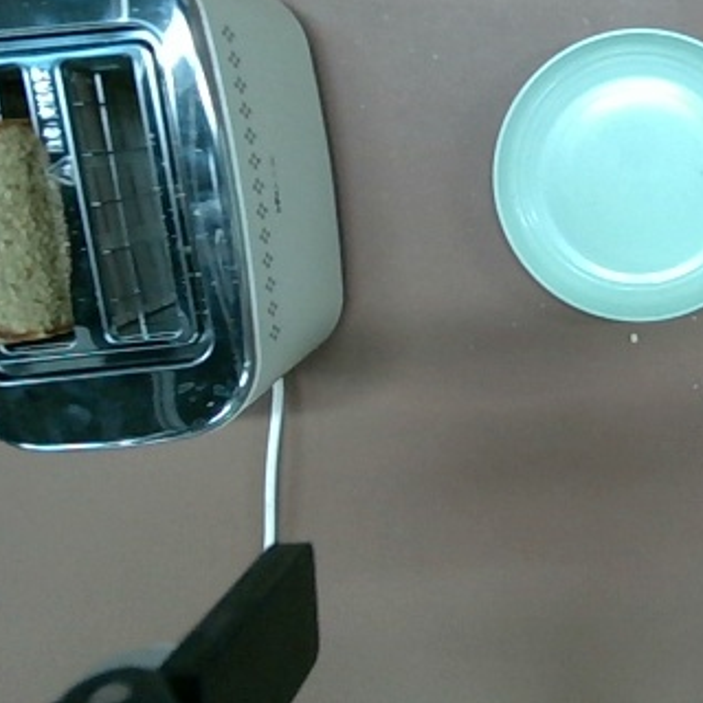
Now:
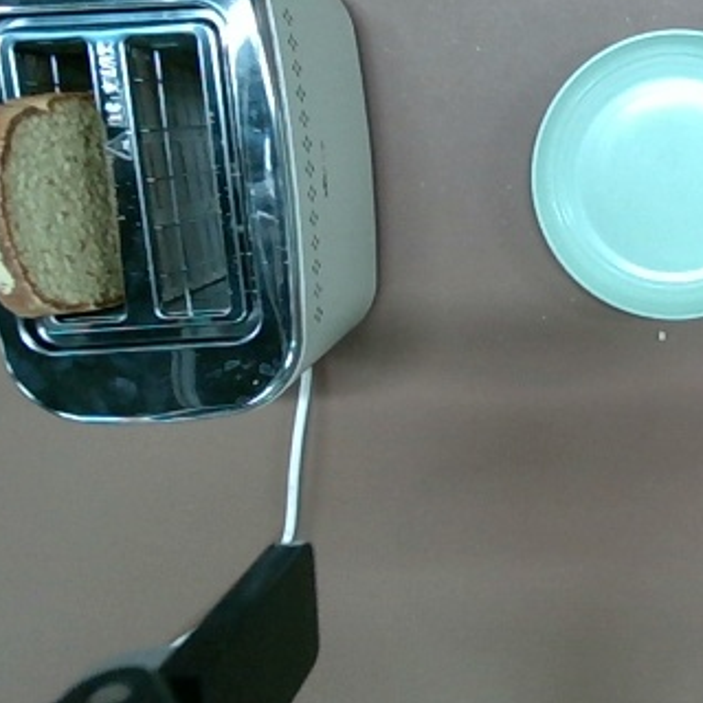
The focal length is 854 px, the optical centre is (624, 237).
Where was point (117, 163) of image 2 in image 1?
[61, 189]
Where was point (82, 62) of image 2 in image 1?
[20, 88]
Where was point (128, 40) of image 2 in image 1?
[64, 64]
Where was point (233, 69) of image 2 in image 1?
[171, 89]
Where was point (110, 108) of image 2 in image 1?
[49, 134]
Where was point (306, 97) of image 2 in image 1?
[252, 114]
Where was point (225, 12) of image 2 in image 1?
[160, 32]
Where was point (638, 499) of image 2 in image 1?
[618, 503]
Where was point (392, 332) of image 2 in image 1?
[362, 344]
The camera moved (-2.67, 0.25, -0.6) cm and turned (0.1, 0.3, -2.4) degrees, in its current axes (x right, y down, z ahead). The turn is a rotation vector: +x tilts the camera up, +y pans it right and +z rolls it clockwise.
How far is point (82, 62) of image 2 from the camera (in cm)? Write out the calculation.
In image 1: (20, 88)
Lens distortion: too large to triangulate
Depth ~ 42.9 cm
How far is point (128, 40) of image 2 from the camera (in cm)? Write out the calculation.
In image 1: (64, 64)
Lens distortion: too large to triangulate
Depth ~ 40.3 cm
